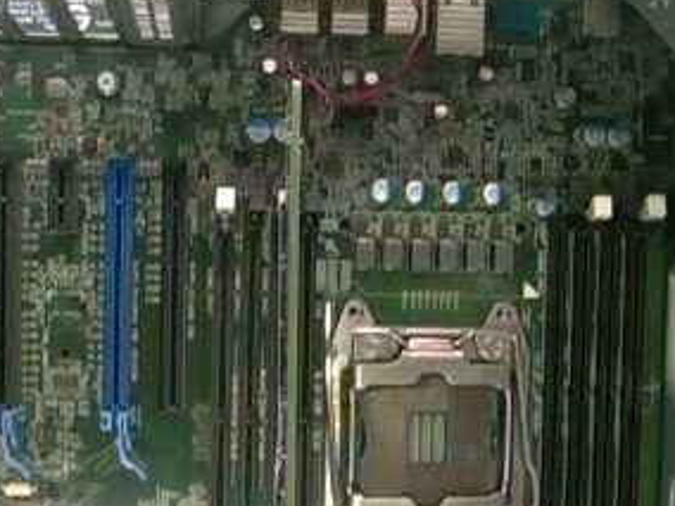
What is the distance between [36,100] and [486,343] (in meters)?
0.19

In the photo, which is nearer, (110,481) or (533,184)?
(110,481)

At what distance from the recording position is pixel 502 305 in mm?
358

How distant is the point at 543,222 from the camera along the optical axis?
36.1 cm

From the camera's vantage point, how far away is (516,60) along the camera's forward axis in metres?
0.36

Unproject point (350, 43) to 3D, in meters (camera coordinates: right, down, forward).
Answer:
(0.004, -0.077, 0.350)

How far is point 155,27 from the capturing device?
1.029 ft

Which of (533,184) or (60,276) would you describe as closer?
(60,276)

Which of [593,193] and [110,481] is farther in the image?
[593,193]

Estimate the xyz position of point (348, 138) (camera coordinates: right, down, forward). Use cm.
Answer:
(0.3, -4.2, 35.1)

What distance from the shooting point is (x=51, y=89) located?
0.34m

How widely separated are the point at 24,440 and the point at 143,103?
5.17 inches

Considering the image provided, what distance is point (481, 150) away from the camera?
1.177 feet

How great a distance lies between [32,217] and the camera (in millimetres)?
334

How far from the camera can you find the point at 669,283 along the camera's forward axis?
0.37 m

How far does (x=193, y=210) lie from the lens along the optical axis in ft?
1.12

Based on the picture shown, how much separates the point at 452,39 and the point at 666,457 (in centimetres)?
17.8

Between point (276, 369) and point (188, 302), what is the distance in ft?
0.13

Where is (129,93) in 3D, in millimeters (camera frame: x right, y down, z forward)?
(-76, -58, 341)

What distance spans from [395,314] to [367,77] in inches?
3.44

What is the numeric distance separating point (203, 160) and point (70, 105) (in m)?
0.05
